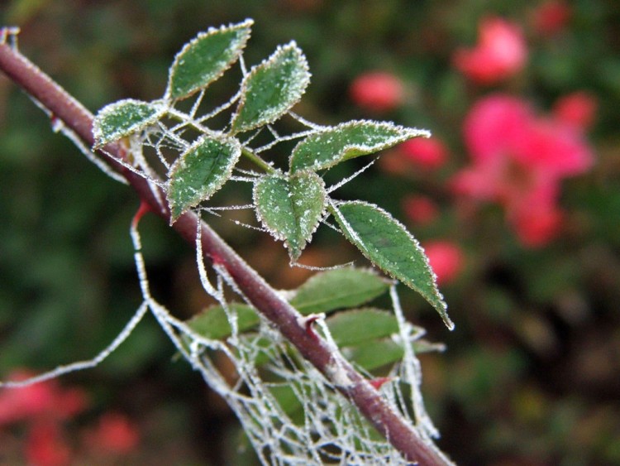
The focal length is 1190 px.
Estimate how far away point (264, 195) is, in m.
0.200
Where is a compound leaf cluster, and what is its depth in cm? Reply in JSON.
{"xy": [272, 186], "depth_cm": 20.3}
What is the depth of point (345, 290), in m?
0.266
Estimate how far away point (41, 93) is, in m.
0.220
